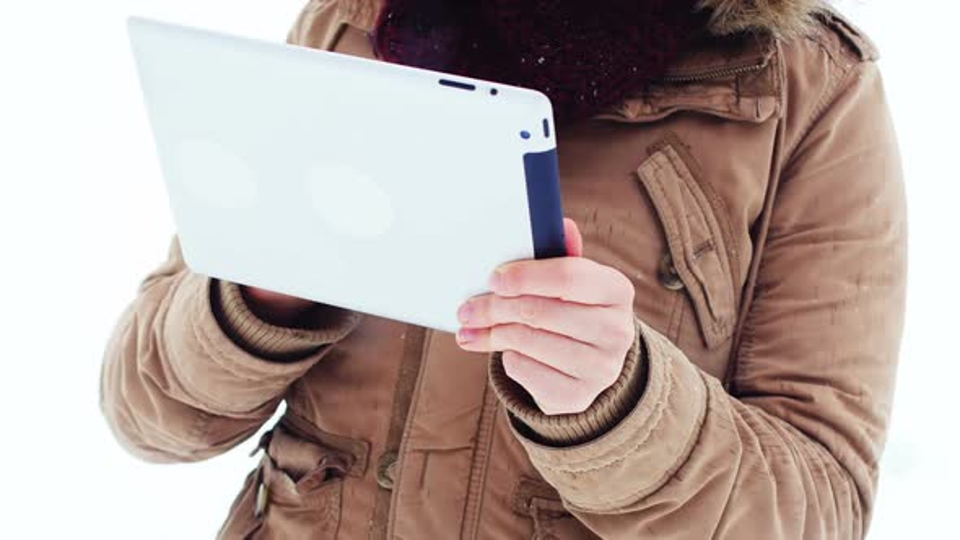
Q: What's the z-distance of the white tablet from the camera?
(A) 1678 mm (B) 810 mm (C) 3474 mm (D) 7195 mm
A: B
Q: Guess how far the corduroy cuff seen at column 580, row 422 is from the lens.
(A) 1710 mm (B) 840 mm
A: B
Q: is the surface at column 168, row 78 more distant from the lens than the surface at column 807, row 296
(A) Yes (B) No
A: B
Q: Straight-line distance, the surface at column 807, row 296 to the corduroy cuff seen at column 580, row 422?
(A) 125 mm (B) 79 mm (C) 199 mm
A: C
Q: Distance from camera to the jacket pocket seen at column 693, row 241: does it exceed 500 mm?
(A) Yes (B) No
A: A
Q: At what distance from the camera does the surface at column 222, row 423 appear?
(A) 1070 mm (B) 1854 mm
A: A
